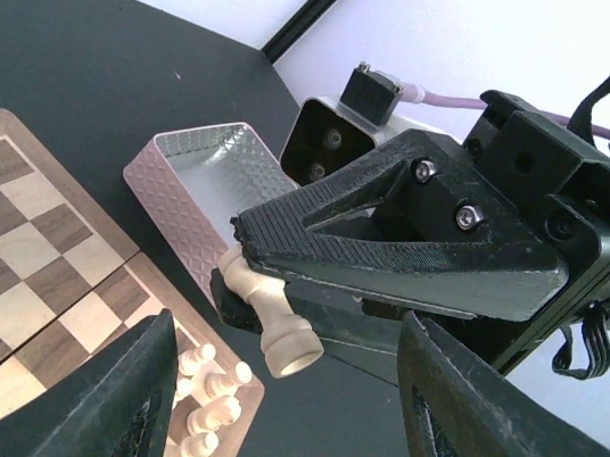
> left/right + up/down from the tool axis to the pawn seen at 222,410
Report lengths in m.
left: 0.040, down: 0.161
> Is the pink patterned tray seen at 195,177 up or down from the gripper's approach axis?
down
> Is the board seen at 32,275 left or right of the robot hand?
left
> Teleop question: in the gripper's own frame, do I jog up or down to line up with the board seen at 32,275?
down
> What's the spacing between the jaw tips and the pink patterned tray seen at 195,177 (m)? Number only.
0.390
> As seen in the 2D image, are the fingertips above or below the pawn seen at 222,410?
Above.
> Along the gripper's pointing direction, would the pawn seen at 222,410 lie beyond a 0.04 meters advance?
Yes.
